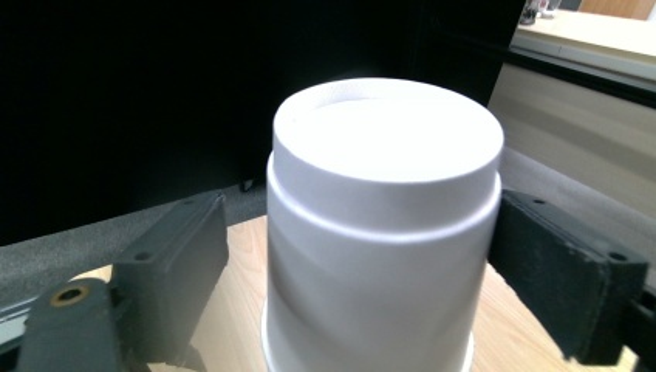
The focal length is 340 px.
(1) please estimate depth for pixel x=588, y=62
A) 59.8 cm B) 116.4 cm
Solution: B
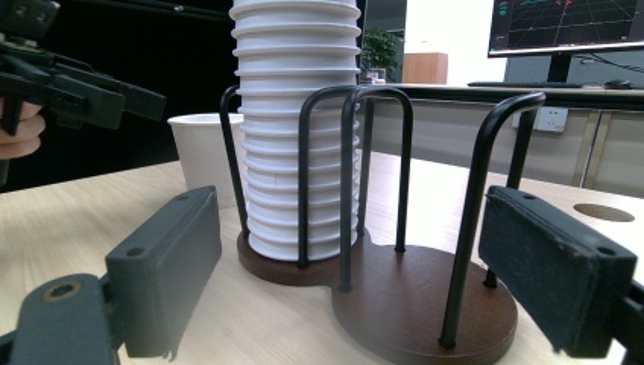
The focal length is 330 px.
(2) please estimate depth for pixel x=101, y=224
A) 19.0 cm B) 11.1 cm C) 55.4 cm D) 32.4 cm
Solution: D
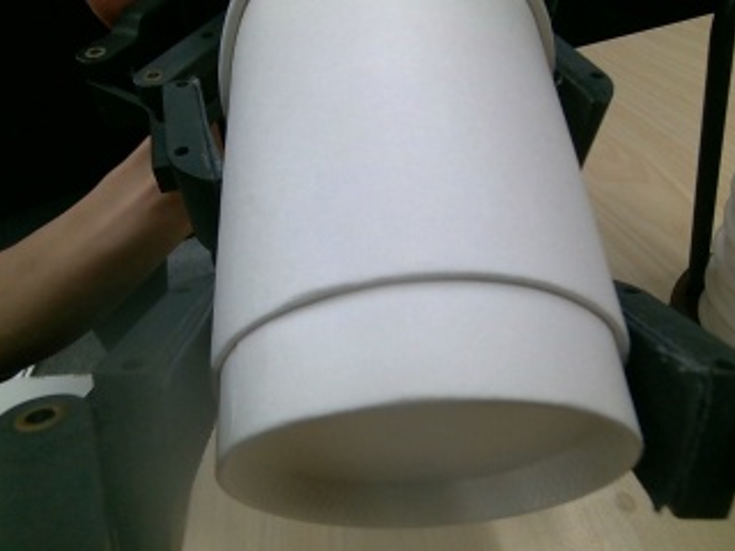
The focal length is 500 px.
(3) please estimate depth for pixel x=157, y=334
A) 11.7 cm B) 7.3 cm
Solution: B
